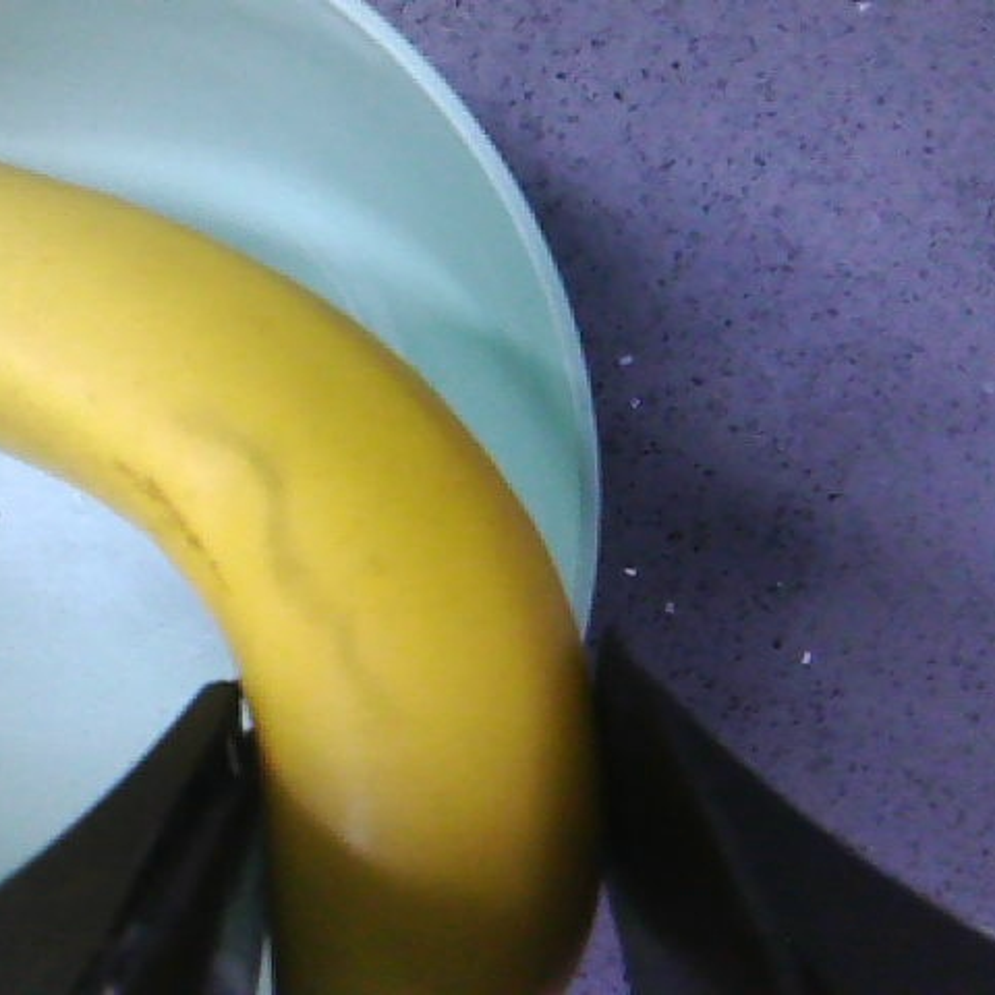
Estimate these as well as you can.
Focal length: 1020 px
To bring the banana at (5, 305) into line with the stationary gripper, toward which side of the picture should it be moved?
Right.
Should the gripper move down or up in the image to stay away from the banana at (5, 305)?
Down.
